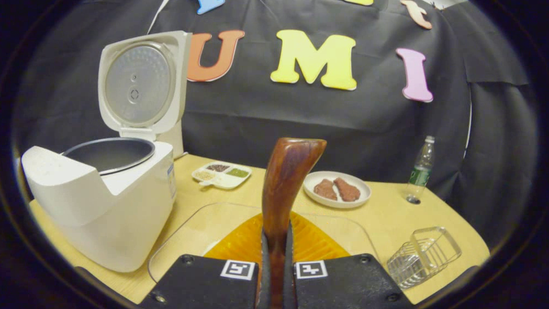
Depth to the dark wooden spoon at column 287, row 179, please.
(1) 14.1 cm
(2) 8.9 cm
2
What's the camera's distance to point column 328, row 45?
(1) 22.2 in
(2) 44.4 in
1
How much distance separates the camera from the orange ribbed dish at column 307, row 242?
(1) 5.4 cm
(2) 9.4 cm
2
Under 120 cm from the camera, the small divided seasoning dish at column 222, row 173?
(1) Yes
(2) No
1
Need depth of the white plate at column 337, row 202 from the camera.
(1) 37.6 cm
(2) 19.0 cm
1
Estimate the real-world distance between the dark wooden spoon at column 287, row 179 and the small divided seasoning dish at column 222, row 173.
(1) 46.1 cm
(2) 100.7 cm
1
